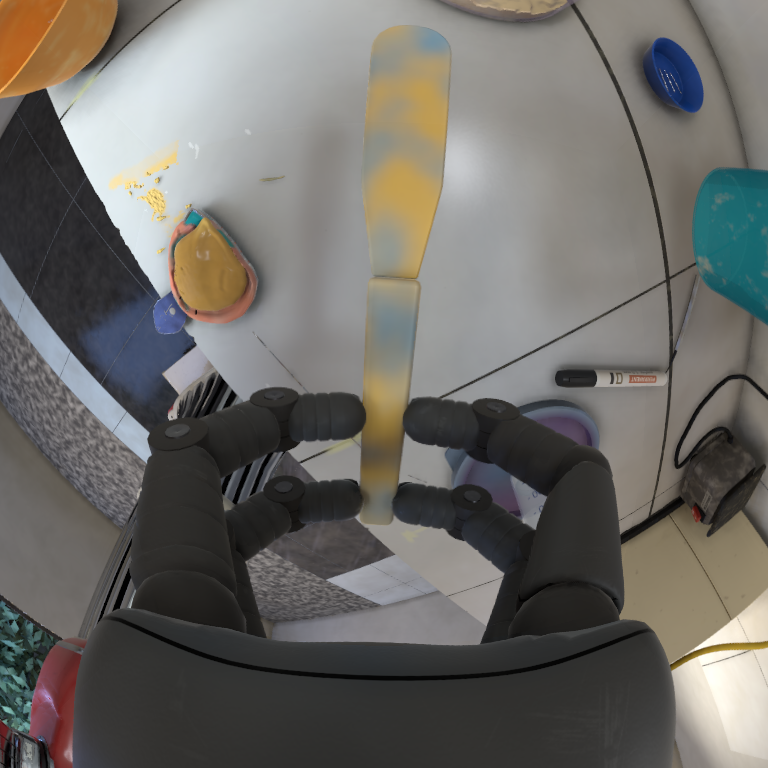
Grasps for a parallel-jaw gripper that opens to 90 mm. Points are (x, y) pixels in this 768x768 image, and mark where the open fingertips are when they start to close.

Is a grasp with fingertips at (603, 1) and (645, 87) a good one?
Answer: No

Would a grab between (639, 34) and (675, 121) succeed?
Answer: Yes

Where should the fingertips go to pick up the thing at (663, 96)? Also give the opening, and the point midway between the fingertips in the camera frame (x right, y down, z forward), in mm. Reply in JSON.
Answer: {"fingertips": [[641, 33], [682, 122]], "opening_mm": 90, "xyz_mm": [242, -265, 121]}

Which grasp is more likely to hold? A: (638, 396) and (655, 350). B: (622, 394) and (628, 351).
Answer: B

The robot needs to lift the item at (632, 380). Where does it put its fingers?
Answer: [[610, 390], [621, 358]]

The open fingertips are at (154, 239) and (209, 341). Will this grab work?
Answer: No

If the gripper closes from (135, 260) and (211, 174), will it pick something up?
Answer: No

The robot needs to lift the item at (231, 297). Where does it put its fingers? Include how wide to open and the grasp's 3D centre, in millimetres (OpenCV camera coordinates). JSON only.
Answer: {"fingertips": [[171, 305], [249, 235]], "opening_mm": 83, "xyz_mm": [-124, -79, 202]}

